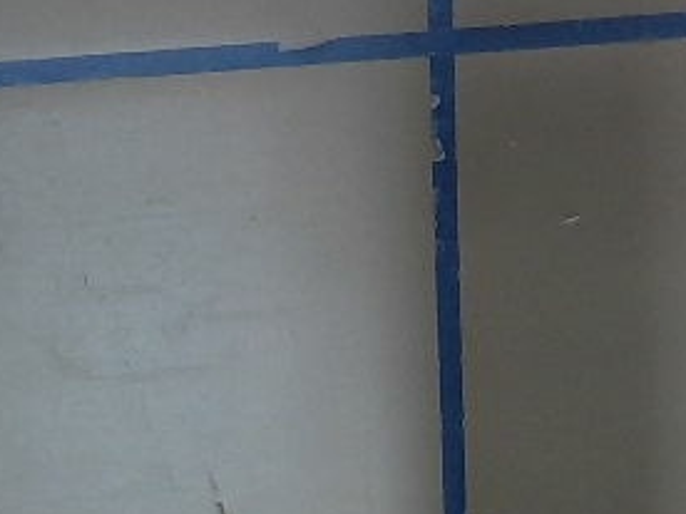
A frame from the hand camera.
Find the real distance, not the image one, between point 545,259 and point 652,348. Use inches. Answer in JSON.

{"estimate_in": 2.4}

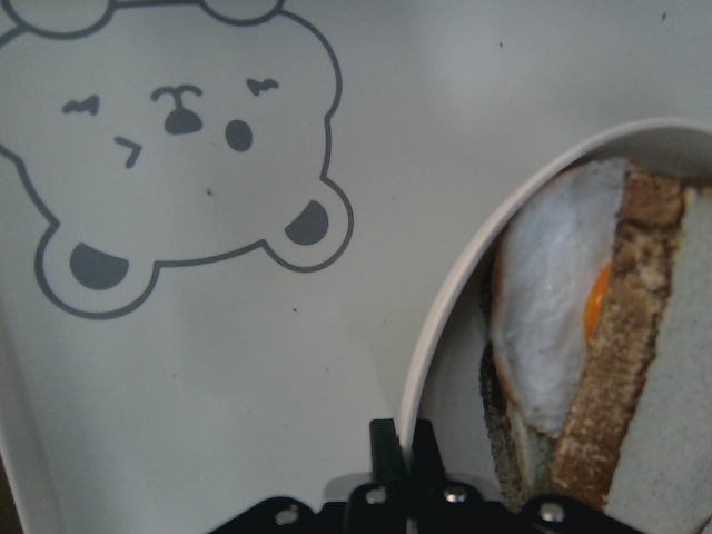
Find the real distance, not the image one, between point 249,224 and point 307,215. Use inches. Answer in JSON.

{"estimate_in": 0.8}

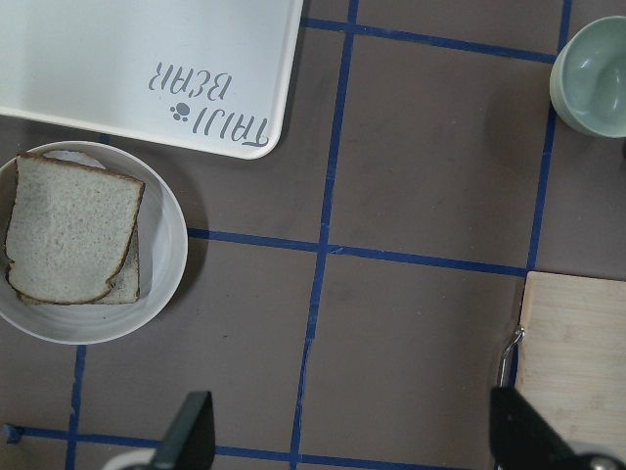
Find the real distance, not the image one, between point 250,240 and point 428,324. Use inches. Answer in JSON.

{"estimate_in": 8.6}

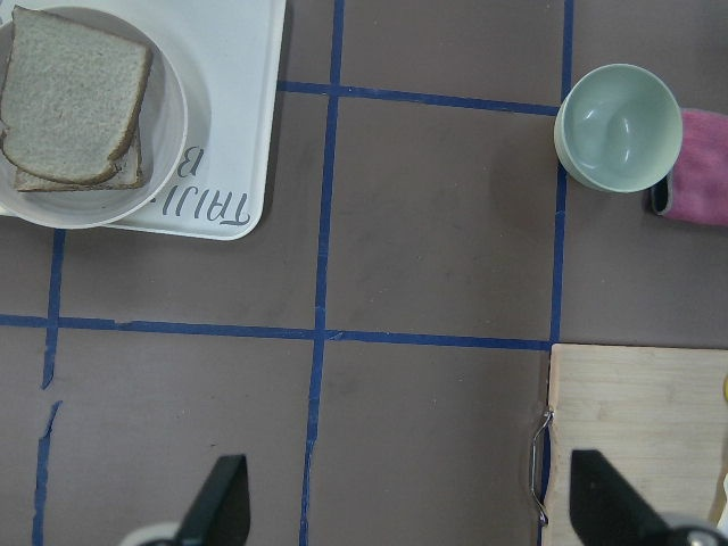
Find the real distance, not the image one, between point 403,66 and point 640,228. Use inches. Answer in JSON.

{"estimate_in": 11.5}

